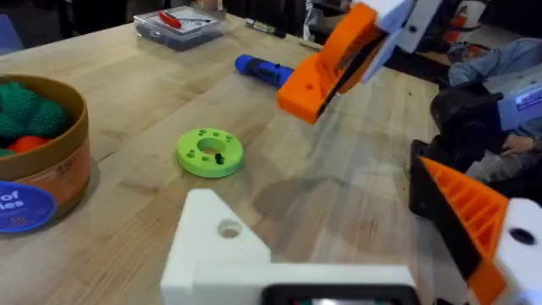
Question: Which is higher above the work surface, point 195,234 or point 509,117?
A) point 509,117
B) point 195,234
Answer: B

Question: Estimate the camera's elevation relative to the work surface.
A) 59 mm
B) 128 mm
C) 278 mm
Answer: C

